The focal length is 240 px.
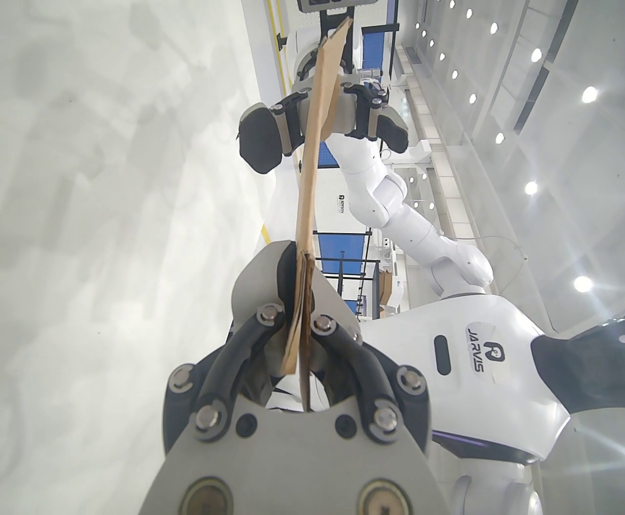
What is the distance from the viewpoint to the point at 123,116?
0.210 metres

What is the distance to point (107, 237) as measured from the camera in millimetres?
205

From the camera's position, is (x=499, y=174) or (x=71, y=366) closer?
(x=71, y=366)

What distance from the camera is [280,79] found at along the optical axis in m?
2.505

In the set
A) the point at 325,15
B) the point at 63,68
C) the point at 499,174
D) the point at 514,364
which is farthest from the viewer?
the point at 499,174

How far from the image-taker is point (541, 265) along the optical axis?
11.738ft

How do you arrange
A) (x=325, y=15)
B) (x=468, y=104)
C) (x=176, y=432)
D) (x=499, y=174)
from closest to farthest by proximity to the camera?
(x=176, y=432), (x=325, y=15), (x=499, y=174), (x=468, y=104)

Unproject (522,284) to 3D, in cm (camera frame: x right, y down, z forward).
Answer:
(396.6, 39.8, 393.6)

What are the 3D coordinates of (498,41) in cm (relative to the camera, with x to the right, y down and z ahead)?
(372.2, -411.0, 384.4)

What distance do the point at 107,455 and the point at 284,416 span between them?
26.8 centimetres

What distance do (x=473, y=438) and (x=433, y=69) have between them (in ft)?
27.313

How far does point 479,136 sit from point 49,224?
653.4 cm

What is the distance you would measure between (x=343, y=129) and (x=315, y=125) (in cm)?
14.7

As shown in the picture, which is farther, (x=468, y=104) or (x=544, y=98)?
(x=468, y=104)

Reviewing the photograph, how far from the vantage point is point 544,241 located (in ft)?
11.561

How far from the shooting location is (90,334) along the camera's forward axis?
0.192 metres

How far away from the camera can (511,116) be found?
12.777 ft

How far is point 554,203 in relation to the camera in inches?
130.65

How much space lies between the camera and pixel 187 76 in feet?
0.954

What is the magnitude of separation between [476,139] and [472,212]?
1.557 m

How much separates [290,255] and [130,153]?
21.7cm

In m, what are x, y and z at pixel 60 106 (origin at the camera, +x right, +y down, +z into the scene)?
(-0.177, -0.115, 0.155)

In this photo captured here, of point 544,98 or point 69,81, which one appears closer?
point 69,81
